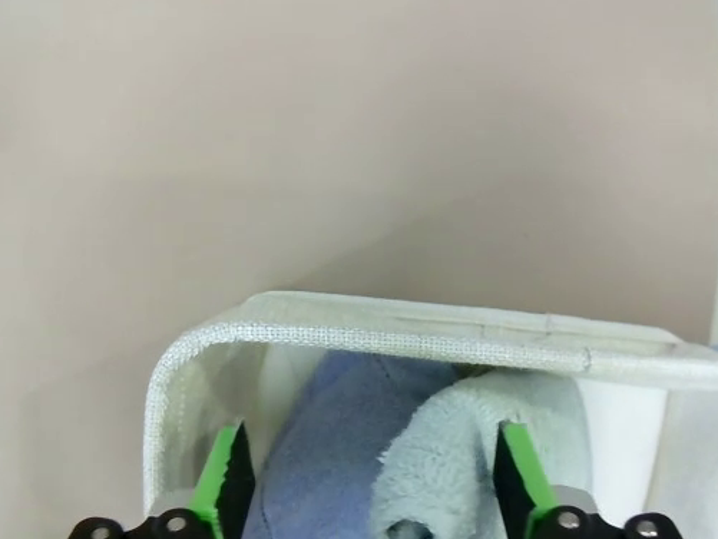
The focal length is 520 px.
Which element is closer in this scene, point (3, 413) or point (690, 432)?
point (690, 432)

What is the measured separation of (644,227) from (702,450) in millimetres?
140

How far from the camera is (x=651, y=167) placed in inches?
11.32

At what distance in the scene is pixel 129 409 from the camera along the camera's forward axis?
0.290 meters

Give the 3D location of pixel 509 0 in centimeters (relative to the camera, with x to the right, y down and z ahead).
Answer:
(9.3, -17.0, 28.7)

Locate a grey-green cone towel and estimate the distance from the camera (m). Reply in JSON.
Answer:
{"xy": [440, 498], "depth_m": 0.125}

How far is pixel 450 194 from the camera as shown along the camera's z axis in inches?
11.34

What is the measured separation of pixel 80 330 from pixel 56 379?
0.039 m

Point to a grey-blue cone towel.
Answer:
(318, 476)

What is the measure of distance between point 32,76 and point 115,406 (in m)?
0.229

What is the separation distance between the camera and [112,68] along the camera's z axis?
0.288 m

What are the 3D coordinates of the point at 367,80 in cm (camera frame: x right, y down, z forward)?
(0.5, -10.9, 28.8)

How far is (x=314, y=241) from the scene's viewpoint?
28.9 centimetres

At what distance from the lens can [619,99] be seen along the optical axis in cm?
28.7

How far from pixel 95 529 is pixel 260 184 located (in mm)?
225

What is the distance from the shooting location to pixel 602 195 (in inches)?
11.33

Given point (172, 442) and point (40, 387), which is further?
point (40, 387)

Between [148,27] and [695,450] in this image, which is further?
[148,27]

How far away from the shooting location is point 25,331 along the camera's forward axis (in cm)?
29.0
